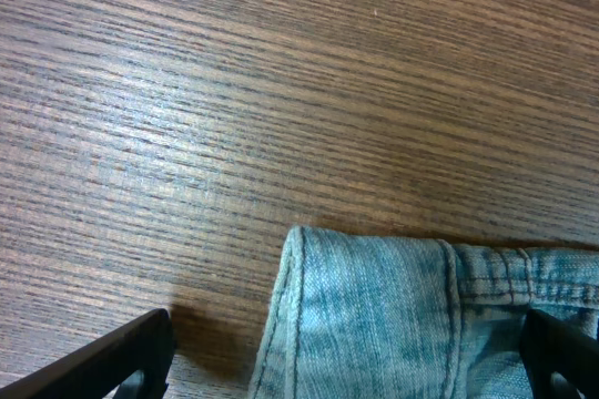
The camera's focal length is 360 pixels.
Query: How far left or right of the fingertips is the denim shorts seen at <397, 314>? Measure in centimetres. Use a full sentence.
Result: Compared with the fingertips, the denim shorts seen at <397, 314> sit off to the side by 1.4 cm to the right.
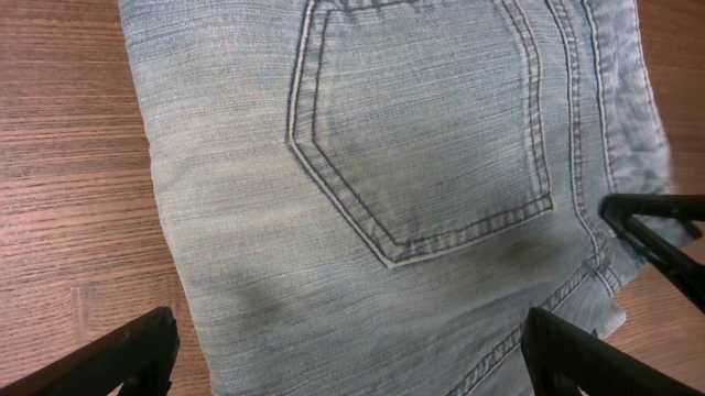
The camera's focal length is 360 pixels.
Query: How far left or right of the fingertips is the back pocket seen at <416, 143>? Measure in centimetres. Use a full sentence.
Result: Compared with the fingertips, the back pocket seen at <416, 143> sits off to the side by 3.7 cm to the right.
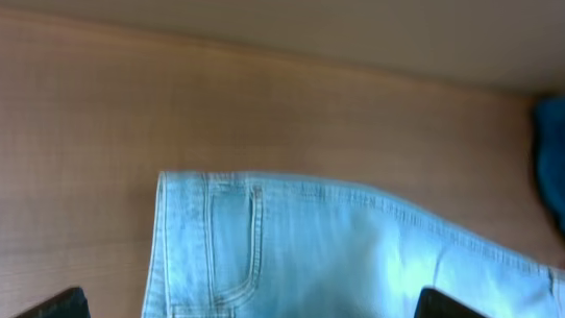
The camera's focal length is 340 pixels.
Query: How far left or right of the fingertips is the denim shorts seen at <297, 260>? Measure in centimetres. Use a full sentence.
Result: Compared with the fingertips, the denim shorts seen at <297, 260> sit off to the side by 4.3 cm to the right.
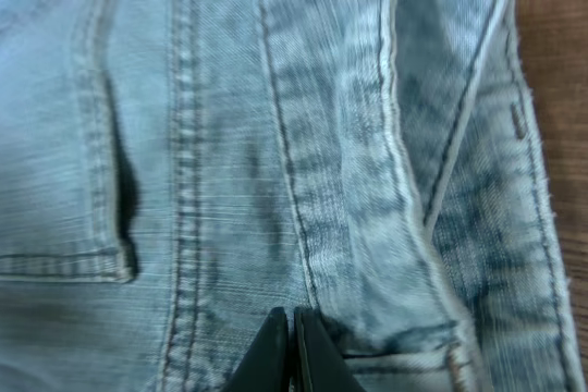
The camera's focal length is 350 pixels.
Query: How far left or right of the fingertips is the denim seen at <235, 157>? Measure in centimetres. Use a full sentence.
Result: Compared with the fingertips, the denim seen at <235, 157> sits off to the side by 2.2 cm to the left.
